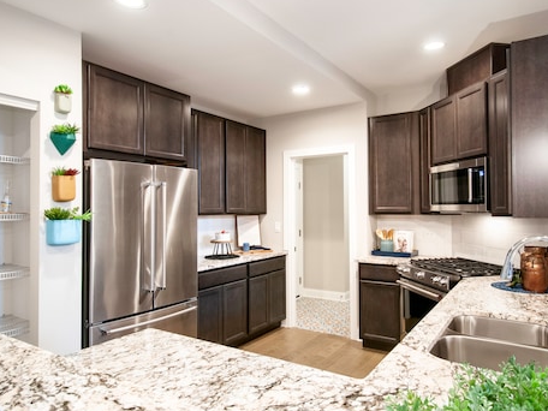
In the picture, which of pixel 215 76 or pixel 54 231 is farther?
pixel 215 76

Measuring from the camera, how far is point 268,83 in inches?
136

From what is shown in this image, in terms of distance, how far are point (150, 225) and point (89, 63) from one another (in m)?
1.21

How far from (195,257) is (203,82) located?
1596 mm

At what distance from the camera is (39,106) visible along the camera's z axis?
223 centimetres

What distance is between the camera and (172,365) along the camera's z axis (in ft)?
3.83

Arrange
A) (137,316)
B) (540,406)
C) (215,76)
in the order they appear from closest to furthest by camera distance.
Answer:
(540,406)
(137,316)
(215,76)

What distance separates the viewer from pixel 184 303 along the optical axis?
3108 millimetres

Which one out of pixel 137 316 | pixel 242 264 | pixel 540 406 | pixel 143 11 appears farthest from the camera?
pixel 242 264

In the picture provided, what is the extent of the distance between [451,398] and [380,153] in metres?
3.54

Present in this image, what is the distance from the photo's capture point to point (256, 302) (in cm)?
407

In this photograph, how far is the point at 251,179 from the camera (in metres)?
4.52

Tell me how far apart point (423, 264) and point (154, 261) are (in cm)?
225

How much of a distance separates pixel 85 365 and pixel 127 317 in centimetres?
156

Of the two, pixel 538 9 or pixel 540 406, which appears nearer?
pixel 540 406

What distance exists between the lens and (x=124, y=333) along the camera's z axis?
2.64m

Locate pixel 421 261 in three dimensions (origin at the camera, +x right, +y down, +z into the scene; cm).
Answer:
(136, 51, 341)

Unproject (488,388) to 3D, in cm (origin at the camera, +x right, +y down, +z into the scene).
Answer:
(38, 32, 65)

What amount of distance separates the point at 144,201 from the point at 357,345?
2632mm

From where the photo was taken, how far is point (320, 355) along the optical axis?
3.68 m

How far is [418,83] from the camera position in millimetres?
3867

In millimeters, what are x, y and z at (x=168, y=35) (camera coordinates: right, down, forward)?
(-692, -1125, 2468)

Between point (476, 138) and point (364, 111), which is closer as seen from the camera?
point (476, 138)
